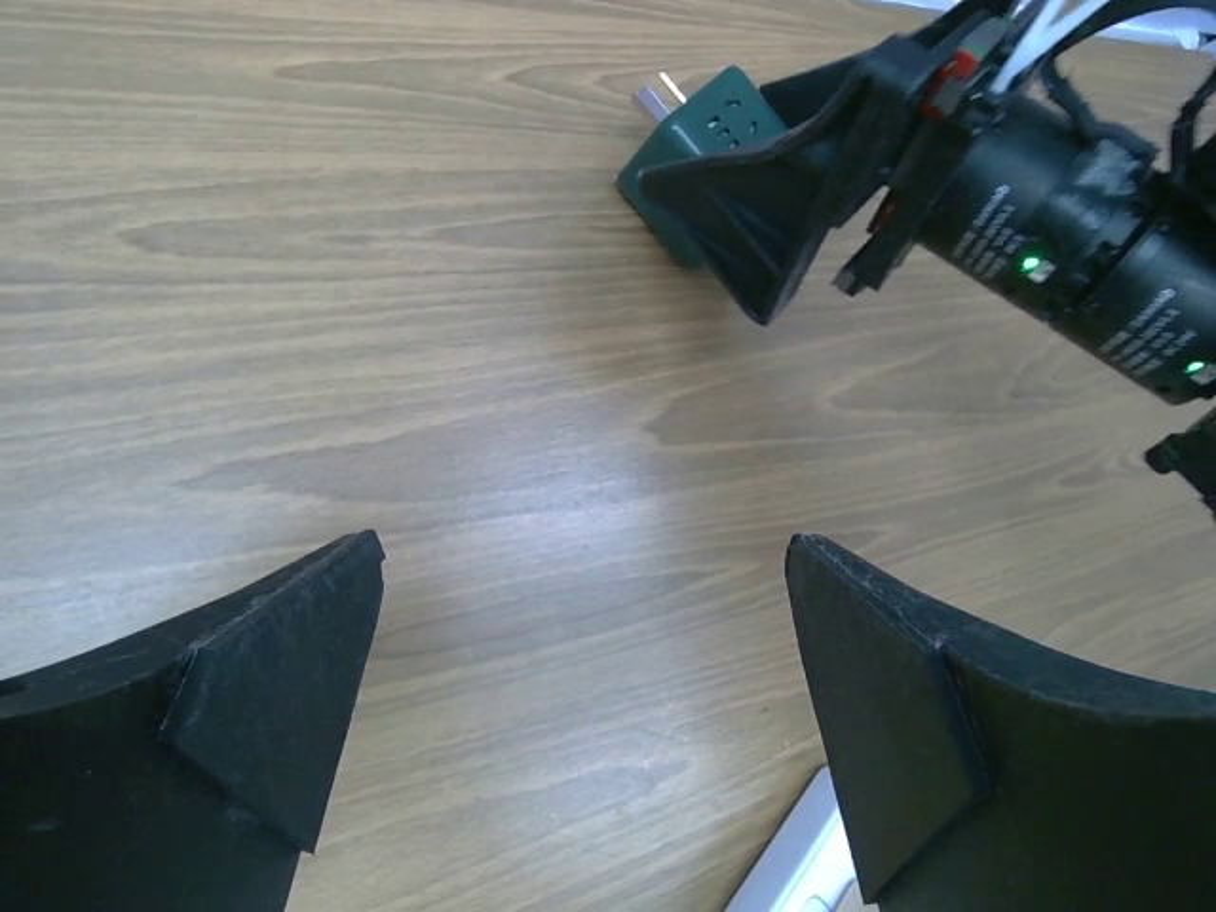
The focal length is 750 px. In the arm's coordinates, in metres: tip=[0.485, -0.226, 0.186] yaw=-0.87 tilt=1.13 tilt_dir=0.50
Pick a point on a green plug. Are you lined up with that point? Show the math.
Green plug: at (728, 114)
Spot straight below the gripper: (442, 585)
Offset right in the picture ≈ 0.099 m
Offset up in the picture ≈ 0.194 m
Picture right, in the arm's axes = (cos(yaw), sin(yaw)) = (cos(-0.87), sin(-0.87)) = (0.645, -0.764)
Picture up, in the arm's axes = (-sin(yaw), cos(yaw)) = (0.764, 0.645)
Move = offset right · picture right + offset up · picture up = 0.099 · (0.645, -0.764) + 0.194 · (0.764, 0.645) = (0.212, 0.049) m
New position = tip + move = (0.485, -0.226) + (0.212, 0.049) = (0.697, -0.177) m
Distance to move = √(0.212² + 0.049²) = 0.218 m
Lined up (within 0.02 m)? 0.218 ≥ 0.02, so no
